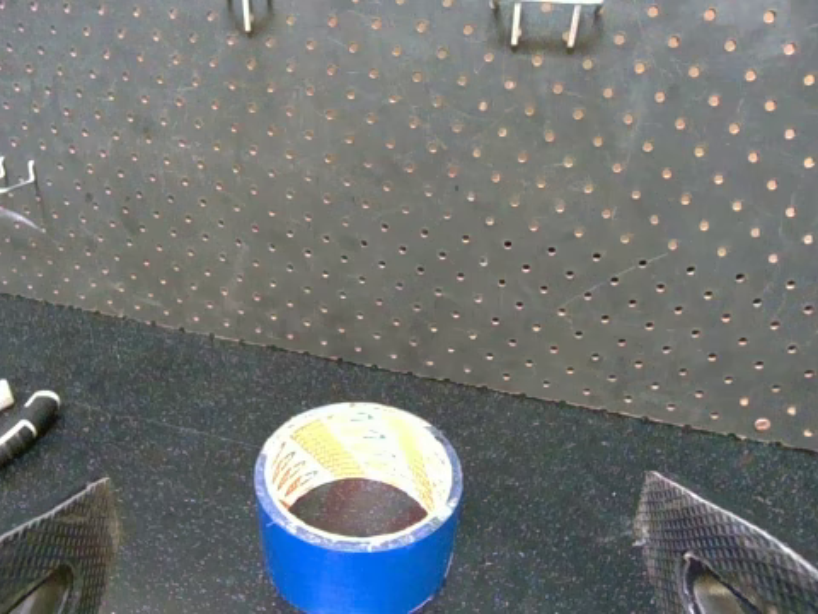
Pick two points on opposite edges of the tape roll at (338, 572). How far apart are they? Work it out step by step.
Physical size ≈ 8.5 cm
Opposite edges: (259, 507), (459, 507)
Size in pixels = 459 - 259 = 200 px
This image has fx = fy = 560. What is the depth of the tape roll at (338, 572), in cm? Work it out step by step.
Depth = focal length · physical size / size in pixels = 560 · 8.5 / 200 = 23.8 cm
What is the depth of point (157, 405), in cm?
35.7
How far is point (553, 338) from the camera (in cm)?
35.4
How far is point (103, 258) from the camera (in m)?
0.427
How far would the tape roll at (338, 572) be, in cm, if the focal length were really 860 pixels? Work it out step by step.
Depth = focal length · physical size / size in pixels = 860 · 8.5 / 200 = 36.5 cm
